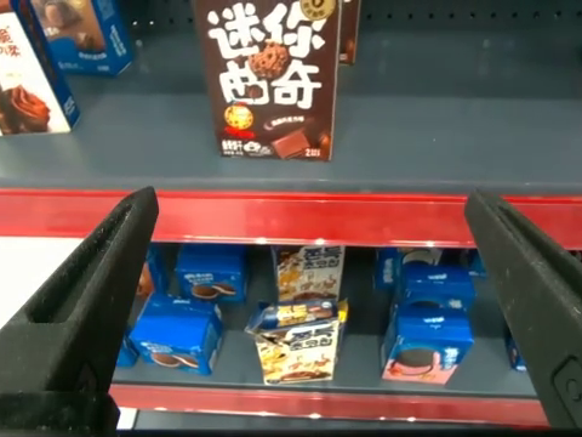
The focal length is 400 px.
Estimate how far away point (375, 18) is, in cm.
47.9
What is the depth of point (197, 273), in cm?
64.1
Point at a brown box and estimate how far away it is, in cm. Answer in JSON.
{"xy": [268, 38], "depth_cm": 24.6}
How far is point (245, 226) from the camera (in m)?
0.303
